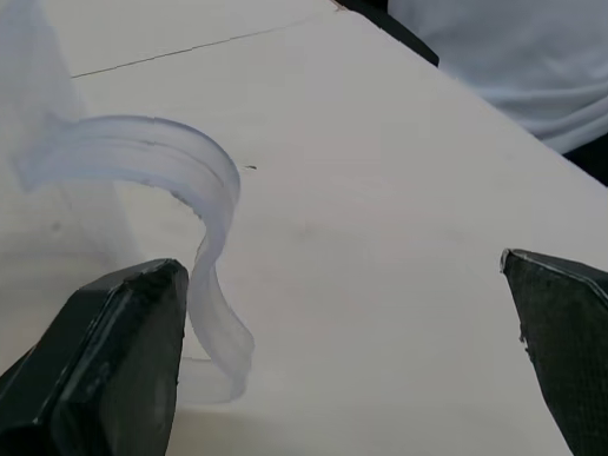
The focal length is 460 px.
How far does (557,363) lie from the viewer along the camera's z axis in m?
0.080

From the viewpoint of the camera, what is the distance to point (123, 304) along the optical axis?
0.224 ft

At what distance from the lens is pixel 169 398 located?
0.270 feet

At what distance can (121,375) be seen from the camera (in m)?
0.061

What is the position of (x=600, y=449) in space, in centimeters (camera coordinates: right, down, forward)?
(4.4, 3.3, 6.8)

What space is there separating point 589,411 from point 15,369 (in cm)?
8.3

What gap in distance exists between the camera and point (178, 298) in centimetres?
9.0

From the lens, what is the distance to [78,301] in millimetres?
69

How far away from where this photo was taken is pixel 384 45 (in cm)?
35.6

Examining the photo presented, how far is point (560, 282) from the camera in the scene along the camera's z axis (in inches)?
3.08

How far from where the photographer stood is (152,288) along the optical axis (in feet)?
0.254

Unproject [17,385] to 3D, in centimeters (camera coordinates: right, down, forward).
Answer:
(-3.5, 1.9, 5.6)

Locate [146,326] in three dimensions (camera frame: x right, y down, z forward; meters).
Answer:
(-0.024, 0.015, 0.071)
